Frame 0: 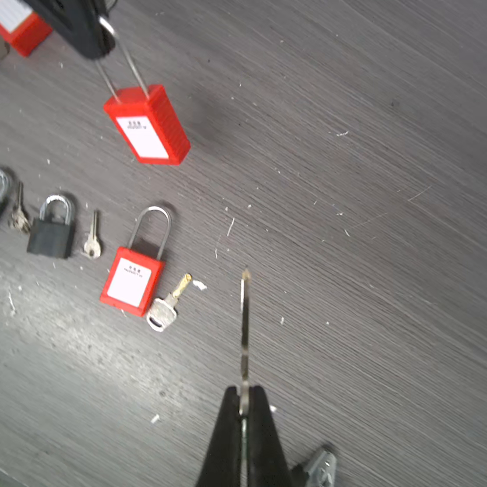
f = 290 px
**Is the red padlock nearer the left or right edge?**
left

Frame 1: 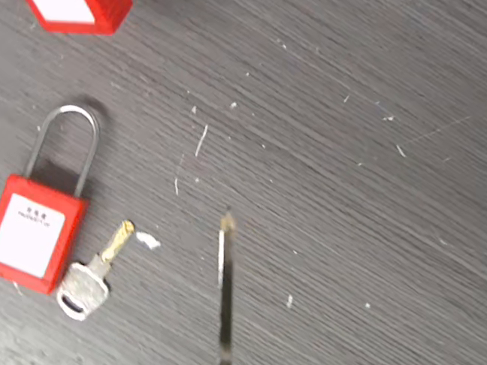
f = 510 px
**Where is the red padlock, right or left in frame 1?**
left

